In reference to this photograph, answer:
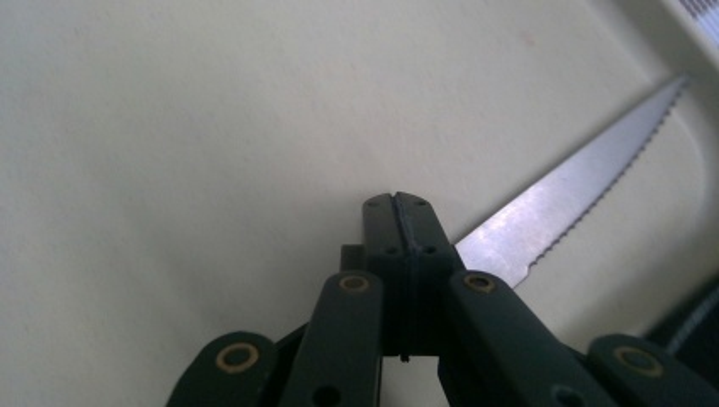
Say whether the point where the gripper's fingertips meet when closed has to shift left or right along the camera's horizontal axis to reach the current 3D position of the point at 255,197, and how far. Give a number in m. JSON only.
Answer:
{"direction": "left", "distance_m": 0.042}

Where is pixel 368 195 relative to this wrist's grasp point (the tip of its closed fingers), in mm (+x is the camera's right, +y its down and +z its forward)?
(-6, -9, 3)

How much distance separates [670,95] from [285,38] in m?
0.118

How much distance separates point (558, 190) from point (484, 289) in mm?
60

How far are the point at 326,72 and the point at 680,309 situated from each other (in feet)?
0.416

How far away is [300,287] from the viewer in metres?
0.115

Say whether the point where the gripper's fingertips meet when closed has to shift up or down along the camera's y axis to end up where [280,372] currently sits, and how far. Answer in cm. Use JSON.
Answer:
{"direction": "down", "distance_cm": 2.0}

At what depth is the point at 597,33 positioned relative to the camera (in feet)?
0.365

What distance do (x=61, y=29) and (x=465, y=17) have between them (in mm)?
131

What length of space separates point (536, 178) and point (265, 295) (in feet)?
0.300

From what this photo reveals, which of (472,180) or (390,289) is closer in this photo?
(390,289)

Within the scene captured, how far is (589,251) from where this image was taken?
111 millimetres

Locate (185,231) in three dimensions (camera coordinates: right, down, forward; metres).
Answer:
(-0.055, 0.009, 0.117)

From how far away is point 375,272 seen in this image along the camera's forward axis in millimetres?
77

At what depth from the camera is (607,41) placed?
11.1cm

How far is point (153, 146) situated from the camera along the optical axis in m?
0.118

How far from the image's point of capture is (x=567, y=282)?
0.365ft

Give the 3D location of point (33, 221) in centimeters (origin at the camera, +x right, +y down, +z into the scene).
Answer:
(-10.5, 0.6, 11.8)

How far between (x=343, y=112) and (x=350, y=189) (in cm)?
2.4

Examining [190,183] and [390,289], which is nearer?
[390,289]

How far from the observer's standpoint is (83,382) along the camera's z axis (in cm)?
11.6

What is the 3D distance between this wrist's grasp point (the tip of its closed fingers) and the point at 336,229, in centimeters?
1.6

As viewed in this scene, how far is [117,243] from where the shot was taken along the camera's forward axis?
0.117 m

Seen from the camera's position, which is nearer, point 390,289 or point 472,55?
point 390,289

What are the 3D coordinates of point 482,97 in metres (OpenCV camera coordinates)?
(0.038, -0.033, 0.114)
